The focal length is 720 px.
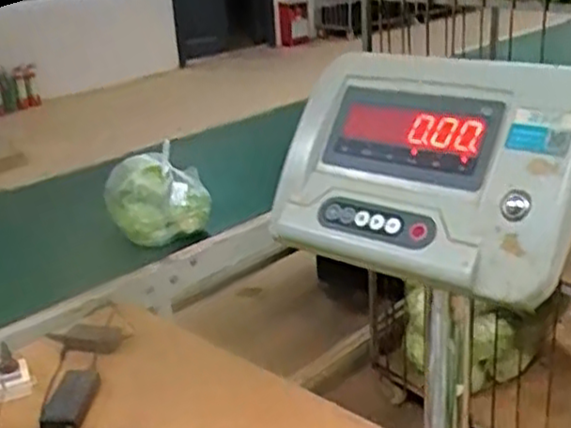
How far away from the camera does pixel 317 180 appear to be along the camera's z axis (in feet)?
1.761

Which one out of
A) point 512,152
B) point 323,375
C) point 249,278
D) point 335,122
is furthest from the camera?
point 249,278

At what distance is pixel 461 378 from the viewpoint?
60.2 cm

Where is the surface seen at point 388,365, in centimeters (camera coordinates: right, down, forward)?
(30.0, 44.3, 210.7)

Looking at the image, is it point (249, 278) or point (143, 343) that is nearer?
point (143, 343)

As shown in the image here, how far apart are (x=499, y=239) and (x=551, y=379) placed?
155.6cm

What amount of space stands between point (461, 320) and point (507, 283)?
13.7cm

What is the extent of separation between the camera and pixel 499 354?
1.925 meters

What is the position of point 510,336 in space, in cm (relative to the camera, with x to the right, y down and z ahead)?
(60.0, 32.7, 191.5)

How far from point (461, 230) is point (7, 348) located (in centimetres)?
105.5

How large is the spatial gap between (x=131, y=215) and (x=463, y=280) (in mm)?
1279

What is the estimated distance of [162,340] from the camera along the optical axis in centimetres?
128.7

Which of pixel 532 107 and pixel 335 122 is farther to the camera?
pixel 335 122

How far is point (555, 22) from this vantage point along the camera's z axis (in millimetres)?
1452

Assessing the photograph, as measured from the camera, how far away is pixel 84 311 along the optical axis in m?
1.375

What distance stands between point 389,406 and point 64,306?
1.130 meters

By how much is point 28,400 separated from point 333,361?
1.228 metres

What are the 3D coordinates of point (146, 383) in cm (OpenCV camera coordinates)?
(-23.0, 28.0, 120.4)

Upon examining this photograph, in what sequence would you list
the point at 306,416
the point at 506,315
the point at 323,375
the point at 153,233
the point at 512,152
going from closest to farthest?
the point at 512,152, the point at 306,416, the point at 153,233, the point at 506,315, the point at 323,375

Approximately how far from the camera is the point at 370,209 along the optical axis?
1.627ft

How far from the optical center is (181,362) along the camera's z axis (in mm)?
1236

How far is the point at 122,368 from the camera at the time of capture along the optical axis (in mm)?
1227

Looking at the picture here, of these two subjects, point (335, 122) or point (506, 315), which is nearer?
point (335, 122)
